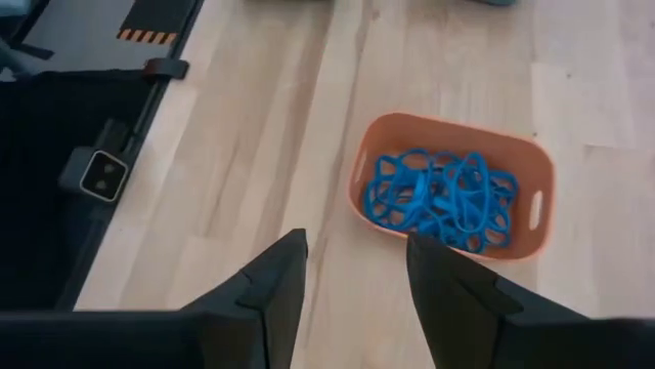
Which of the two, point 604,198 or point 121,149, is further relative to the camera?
point 121,149

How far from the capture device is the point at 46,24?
65.73 inches

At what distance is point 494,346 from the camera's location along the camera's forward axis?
0.06 m

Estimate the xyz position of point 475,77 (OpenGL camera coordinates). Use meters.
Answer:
(0.162, 0.120, -0.365)

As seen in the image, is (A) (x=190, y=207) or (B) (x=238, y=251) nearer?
(B) (x=238, y=251)

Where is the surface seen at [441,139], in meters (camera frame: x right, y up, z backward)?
(0.103, 0.042, -0.303)

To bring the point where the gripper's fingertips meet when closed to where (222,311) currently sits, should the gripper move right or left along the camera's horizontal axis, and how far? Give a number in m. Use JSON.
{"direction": "left", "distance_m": 0.029}

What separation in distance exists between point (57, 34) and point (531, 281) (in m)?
2.19

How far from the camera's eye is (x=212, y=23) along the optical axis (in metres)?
0.44

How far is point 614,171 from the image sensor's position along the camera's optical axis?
311mm

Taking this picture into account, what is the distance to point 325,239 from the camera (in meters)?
0.32

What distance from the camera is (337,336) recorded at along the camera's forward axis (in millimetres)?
286

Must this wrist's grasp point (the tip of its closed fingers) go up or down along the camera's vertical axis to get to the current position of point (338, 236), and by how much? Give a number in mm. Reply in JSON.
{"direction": "down", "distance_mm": 29}

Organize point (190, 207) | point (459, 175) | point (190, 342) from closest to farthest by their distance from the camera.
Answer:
point (190, 342) < point (459, 175) < point (190, 207)

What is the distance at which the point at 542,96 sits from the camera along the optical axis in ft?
1.14

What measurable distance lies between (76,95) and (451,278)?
27.99 inches

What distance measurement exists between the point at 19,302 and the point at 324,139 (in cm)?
39.3

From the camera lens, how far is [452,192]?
27.9 cm

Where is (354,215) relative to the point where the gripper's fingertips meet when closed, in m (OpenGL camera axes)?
(0.015, -0.010, -0.214)

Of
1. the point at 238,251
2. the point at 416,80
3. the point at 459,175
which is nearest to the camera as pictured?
the point at 459,175

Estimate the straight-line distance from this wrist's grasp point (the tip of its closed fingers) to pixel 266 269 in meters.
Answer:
0.04

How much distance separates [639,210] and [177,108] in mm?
482

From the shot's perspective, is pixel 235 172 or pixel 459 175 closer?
pixel 459 175

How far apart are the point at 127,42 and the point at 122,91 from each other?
1272 mm

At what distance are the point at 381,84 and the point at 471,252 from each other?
20.4cm

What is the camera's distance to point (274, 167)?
35.1 centimetres

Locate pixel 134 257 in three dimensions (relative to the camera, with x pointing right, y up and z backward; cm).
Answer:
(-19.4, -7.2, -33.2)
